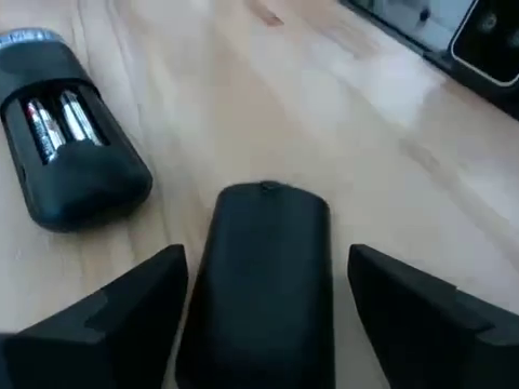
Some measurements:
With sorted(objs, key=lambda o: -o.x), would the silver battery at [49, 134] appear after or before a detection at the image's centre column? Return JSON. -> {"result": "after"}
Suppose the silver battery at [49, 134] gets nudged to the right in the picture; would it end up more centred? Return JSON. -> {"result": "yes"}
